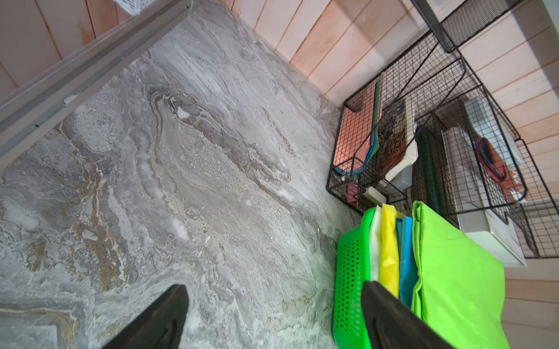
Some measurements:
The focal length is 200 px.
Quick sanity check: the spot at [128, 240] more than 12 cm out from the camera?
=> yep
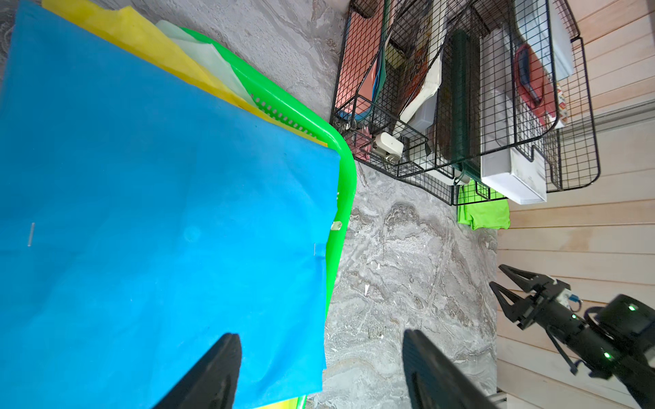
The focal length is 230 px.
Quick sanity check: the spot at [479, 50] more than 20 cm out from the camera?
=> yep
